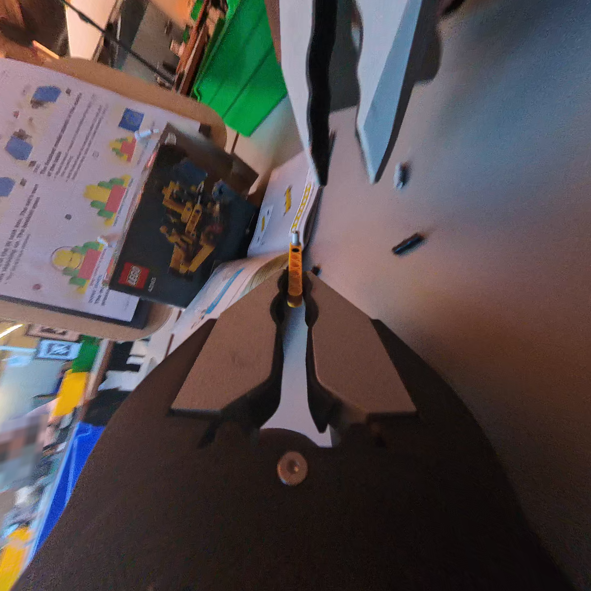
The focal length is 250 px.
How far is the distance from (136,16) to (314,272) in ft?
24.383

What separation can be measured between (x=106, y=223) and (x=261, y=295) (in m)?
0.298

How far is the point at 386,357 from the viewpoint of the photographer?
0.259ft

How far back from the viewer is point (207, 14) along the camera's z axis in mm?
3871

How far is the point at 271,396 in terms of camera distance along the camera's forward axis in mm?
73

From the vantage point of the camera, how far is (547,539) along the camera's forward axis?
7.8cm

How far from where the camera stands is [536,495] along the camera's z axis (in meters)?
0.082

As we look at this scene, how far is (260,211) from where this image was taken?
298 millimetres

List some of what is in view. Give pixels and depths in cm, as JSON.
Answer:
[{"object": "printed sheet", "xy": [64, 191], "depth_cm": 29.3}, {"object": "grey pin", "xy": [295, 238], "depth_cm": 16.2}, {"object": "box", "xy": [179, 223], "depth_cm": 24.7}]

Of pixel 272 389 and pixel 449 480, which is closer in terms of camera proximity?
pixel 449 480

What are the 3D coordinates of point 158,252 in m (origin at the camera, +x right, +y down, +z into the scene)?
(-0.130, -0.041, 0.236)

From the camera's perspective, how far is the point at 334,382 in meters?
0.071

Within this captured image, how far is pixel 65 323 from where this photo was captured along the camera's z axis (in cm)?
27.4

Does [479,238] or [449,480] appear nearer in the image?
[449,480]

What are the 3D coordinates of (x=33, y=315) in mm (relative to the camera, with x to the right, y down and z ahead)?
(-284, 22, 268)

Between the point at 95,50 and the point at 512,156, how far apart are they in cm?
779.0

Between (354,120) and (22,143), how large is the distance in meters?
0.381
